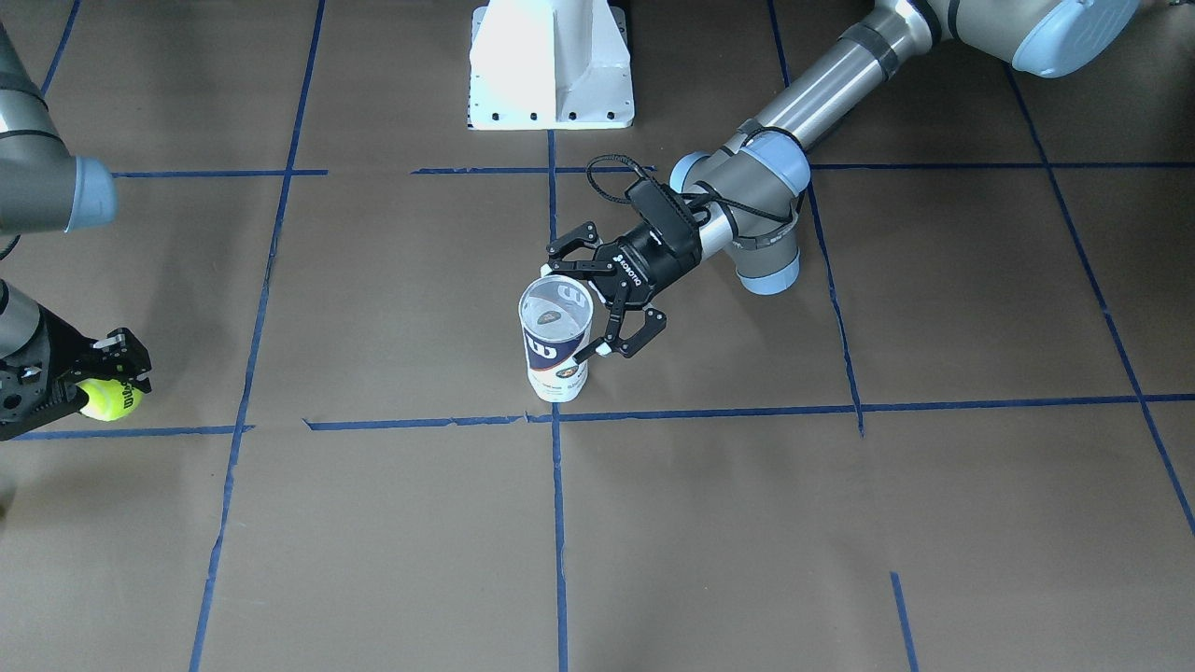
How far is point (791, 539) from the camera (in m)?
0.784
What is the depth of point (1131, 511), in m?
0.818
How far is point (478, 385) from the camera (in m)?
0.848
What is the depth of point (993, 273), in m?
0.963
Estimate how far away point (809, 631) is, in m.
0.747
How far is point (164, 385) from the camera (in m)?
0.827
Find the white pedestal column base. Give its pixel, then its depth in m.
(535, 64), 0.998 m
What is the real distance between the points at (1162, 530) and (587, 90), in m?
1.000
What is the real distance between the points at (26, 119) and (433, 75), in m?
0.562
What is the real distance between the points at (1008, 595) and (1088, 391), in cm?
31.6
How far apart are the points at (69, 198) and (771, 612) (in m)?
0.871
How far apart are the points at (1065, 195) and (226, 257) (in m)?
1.279
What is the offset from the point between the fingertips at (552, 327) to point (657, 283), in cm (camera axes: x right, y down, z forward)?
11.1, -4.5, -1.6
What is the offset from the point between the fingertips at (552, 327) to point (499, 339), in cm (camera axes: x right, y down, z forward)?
-8.6, 1.2, 18.9
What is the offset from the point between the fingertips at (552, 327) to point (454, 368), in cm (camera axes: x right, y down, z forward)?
-14.2, 5.1, 16.7
